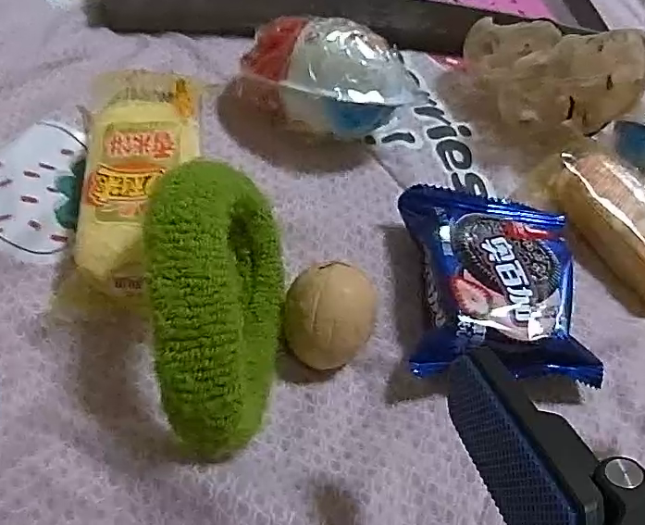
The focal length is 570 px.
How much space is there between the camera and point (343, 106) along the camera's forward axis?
8.27 inches

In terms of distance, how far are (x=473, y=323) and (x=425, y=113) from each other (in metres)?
0.125

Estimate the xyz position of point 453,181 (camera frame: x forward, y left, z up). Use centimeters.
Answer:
(23.9, -5.7, 3.3)

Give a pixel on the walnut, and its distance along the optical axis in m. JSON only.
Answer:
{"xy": [328, 315], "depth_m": 0.172}

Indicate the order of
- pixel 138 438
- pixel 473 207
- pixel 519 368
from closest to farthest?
pixel 138 438, pixel 519 368, pixel 473 207

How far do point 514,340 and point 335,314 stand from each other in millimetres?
58

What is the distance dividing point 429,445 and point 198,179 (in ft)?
0.346

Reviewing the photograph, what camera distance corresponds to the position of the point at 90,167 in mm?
175

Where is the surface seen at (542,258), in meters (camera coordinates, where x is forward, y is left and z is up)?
(0.192, -0.078, 0.000)

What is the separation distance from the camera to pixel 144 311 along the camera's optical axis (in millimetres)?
170

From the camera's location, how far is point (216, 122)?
229 millimetres

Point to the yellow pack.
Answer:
[136,179]

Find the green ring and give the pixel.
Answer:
(215, 308)

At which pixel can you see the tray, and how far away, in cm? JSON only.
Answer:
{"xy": [315, 3], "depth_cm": 26.9}

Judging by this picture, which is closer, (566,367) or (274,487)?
(274,487)

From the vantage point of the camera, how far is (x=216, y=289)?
12.6 centimetres

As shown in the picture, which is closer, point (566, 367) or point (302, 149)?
point (566, 367)

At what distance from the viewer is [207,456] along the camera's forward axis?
0.500 ft

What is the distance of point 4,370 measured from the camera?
149 millimetres

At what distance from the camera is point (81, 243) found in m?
0.161

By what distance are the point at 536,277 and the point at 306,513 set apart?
106 mm
